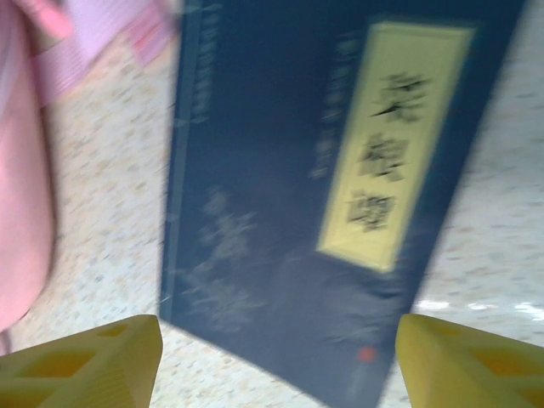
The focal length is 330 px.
From the camera's point of view, is the surface at column 186, row 144 more than 10 cm away? (yes/no)
Answer:
yes
Okay, the surface at column 445, row 348 versus the surface at column 59, row 78: which one's closer to the camera? Answer in a sentence.
Answer:
It looks like the surface at column 445, row 348 is nearer.
depth of the surface at column 152, row 211
Answer in a sentence.
Answer:
The depth is 19.0 cm.
